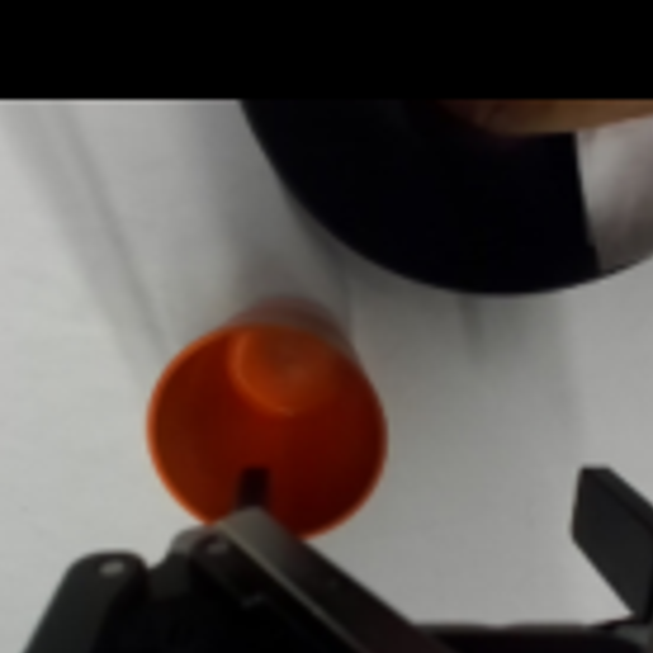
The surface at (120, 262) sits 251 millimetres from the camera.
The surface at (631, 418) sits 262 millimetres from the camera.
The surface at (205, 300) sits 254 millimetres from the camera.
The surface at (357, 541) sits 282 millimetres from the camera.
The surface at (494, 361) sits 257 millimetres from the camera.
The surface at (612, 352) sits 255 millimetres from the camera.
